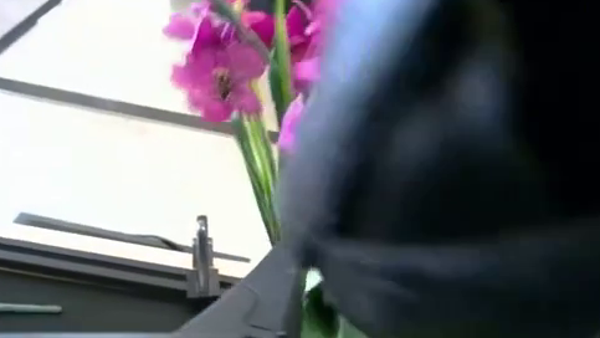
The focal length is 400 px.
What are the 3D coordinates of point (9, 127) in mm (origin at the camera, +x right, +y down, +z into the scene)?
(-1128, -161, 1554)

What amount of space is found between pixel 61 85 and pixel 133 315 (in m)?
1.77

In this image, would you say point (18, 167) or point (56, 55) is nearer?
point (18, 167)

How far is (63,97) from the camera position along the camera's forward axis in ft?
5.61

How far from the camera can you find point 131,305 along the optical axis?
1.079 feet

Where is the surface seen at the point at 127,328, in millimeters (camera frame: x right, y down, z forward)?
(-137, 127, 315)

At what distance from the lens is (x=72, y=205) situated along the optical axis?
1357 millimetres

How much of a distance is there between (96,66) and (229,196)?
3.240 ft

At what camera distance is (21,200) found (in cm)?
134.3

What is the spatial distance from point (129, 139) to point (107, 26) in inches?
34.36

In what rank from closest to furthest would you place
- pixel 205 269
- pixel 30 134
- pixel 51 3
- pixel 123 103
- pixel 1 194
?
pixel 205 269, pixel 1 194, pixel 30 134, pixel 123 103, pixel 51 3

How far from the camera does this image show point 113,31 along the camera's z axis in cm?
208.9

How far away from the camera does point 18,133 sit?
5.054 ft

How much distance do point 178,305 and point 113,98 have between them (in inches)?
64.41

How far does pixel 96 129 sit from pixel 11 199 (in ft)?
1.33

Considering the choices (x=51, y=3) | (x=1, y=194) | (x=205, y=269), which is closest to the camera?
(x=205, y=269)

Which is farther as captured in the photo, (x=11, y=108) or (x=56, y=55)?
(x=56, y=55)

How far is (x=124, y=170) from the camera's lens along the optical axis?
1494 millimetres

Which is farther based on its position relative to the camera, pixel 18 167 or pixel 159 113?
pixel 159 113

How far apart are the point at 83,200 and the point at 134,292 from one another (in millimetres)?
1206

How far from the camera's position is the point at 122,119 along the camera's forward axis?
167.0 cm

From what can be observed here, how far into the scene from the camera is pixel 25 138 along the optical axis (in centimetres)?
152.7

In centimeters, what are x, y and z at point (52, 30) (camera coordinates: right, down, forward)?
(-123.7, -69.3, 202.1)
